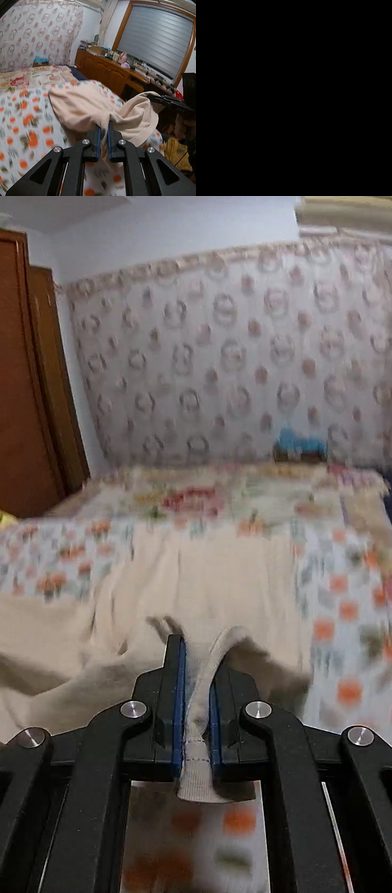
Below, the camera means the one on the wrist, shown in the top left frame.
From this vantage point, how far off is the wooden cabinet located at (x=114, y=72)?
Roughly 1447 millimeters.
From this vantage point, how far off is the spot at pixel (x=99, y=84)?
Roughly 510 millimeters.
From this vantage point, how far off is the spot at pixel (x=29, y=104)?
Roughly 249 millimeters.
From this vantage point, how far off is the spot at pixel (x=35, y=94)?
Roughly 292 millimeters.
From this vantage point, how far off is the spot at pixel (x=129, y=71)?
Roughly 1367 millimeters.
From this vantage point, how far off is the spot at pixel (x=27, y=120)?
Roughly 201 millimeters.
